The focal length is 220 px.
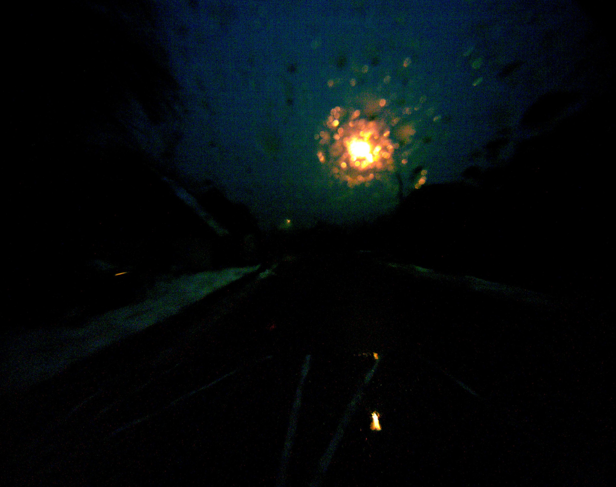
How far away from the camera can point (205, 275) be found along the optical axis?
1286 centimetres

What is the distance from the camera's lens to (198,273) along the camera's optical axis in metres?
14.4

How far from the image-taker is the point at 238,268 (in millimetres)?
16853

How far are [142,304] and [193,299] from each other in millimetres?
1141

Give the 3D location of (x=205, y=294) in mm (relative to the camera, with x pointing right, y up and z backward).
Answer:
(-3241, -1535, -6770)

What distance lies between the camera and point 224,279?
32.2 feet

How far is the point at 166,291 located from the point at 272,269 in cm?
789

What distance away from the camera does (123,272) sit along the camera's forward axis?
16.8ft

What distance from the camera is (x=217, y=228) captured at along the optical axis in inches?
627

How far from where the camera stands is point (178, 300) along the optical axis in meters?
6.07

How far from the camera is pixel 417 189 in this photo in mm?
36611

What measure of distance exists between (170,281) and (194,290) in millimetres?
4384

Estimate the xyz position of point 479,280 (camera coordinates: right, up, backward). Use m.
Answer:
(6.50, -1.30, -8.25)

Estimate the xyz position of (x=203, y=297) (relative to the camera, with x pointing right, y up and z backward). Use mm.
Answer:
(-3182, -1558, -6501)

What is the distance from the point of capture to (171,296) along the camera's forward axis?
21.8 feet
